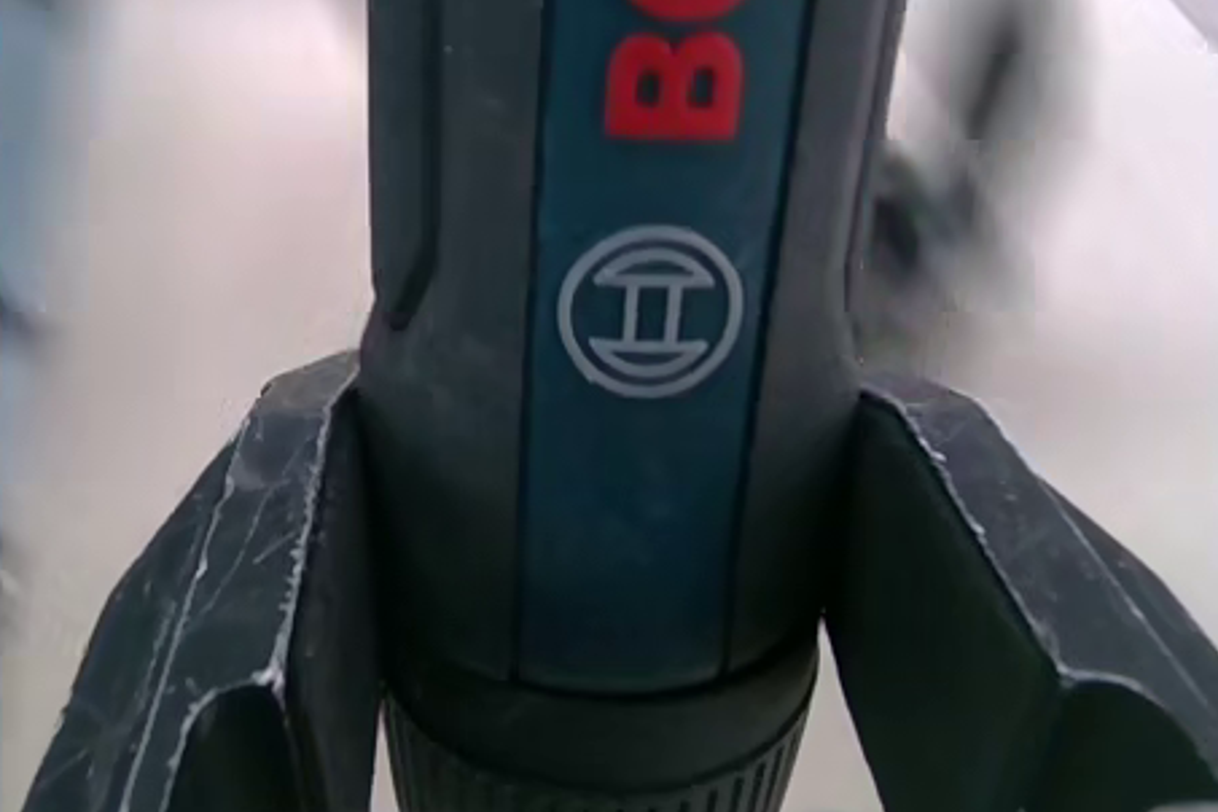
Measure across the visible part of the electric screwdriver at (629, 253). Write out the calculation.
Actual span ≈ 3.1 cm
Edges: (375, 247), (851, 259)
Apparent span = √((851 - 375)² + (259 - 247)²) = 476 px
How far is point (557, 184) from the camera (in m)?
0.063
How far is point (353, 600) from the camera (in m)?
0.072
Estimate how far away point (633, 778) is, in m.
0.076
